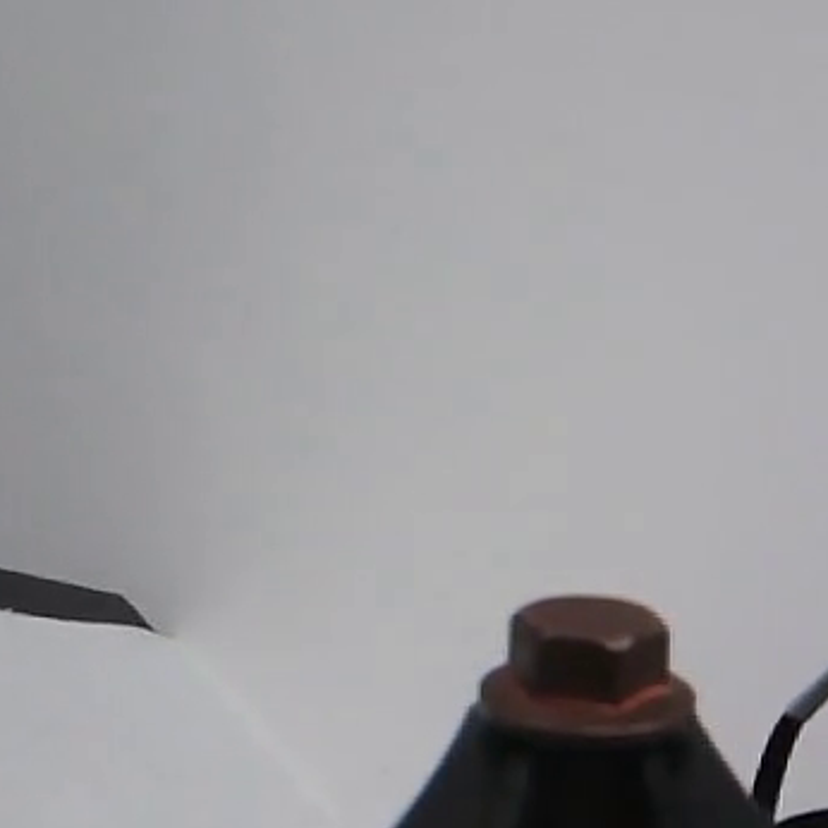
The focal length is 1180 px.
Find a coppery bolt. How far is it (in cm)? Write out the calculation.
Pixel: (585, 649)
Edge pixels: (510, 649), (668, 649)
Size in pixels = 668 − 510 = 158 px
Physical size ≈ 1.5 cm
Distance from the camera = focal length × physical size ÷ size in pixels = 1180 × 1.5 ÷ 158 = 11.2 cm
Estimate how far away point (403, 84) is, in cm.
79.8
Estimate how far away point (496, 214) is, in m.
0.781
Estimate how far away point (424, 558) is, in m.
0.808
